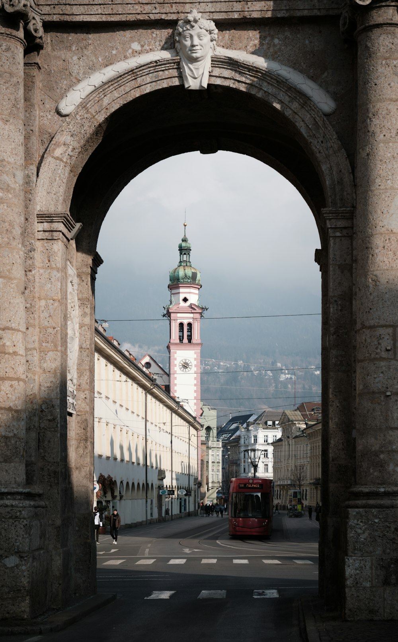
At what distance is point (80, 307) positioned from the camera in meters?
16.6

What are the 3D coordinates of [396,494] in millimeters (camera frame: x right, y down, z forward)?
(2393, 2108, 12039)

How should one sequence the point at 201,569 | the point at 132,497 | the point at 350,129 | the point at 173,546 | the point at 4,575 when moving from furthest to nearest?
the point at 132,497 → the point at 173,546 → the point at 201,569 → the point at 350,129 → the point at 4,575

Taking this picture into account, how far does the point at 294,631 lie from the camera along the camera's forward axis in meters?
12.2

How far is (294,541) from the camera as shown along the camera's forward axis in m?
46.3

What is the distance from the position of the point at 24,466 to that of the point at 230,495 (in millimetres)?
36538

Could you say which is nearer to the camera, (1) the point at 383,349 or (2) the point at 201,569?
(1) the point at 383,349

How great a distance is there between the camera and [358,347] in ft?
42.0

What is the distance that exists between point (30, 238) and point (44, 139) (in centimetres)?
163

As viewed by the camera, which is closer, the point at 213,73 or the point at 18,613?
the point at 18,613

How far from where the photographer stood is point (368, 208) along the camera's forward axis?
12836 millimetres

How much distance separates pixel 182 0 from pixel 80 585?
8.92m

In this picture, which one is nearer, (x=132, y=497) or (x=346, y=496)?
(x=346, y=496)

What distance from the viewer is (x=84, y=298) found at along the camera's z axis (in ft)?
54.4

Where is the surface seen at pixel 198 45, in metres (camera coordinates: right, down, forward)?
(-0.01, -3.97, 14.35)

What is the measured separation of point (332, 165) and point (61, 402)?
5.09m

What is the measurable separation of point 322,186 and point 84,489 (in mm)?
6380

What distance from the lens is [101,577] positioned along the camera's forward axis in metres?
22.7

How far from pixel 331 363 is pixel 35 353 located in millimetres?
4161

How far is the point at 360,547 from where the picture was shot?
1181 cm

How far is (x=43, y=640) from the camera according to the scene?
11266mm

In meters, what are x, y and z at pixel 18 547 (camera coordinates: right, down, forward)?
(-2.21, 2.76, 12.11)

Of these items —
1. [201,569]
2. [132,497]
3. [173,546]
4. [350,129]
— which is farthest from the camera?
[132,497]
